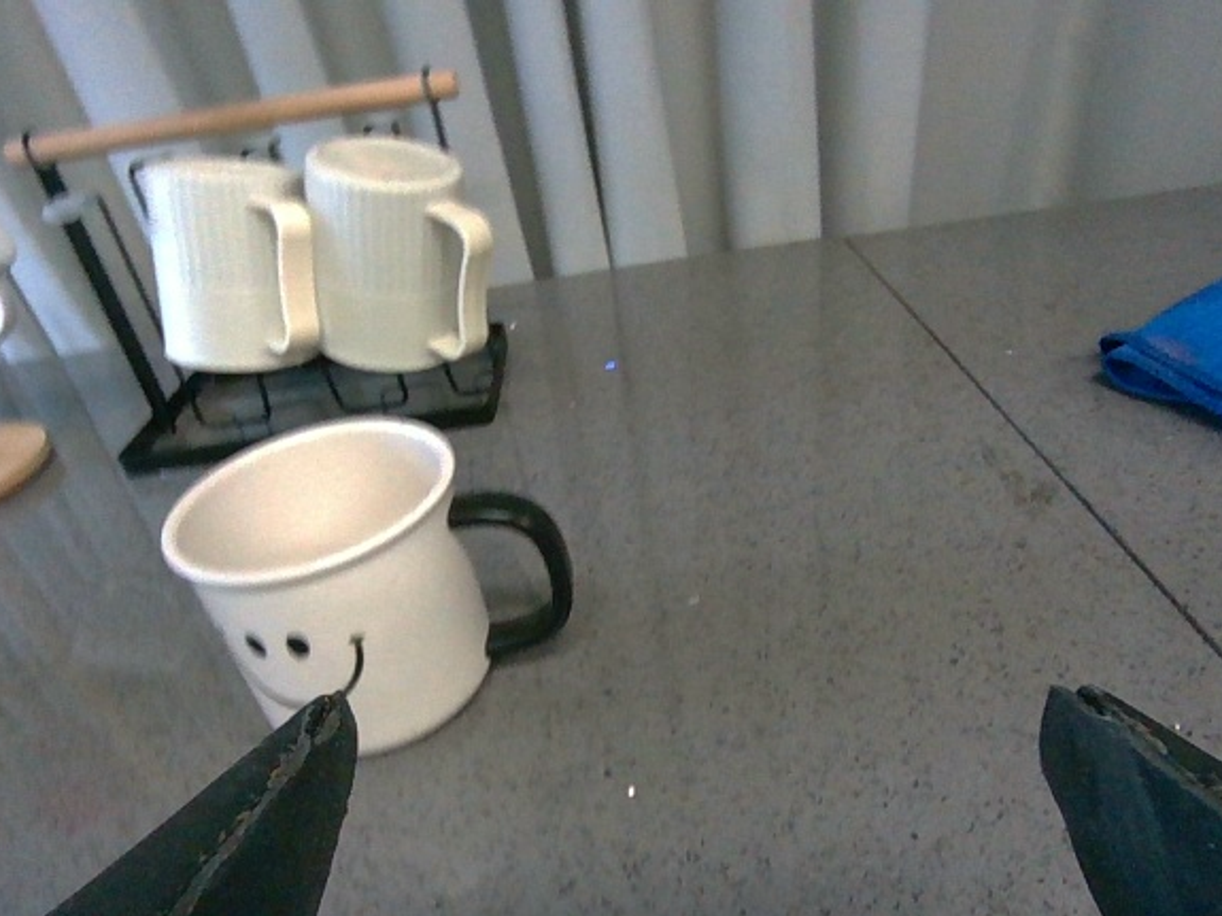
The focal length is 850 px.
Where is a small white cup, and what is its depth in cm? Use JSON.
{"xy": [226, 217], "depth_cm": 41.1}
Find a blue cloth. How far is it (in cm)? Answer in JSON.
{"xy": [1208, 351], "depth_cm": 39.5}
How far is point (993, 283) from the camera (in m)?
0.556
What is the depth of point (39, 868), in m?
0.273
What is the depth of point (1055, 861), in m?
0.229
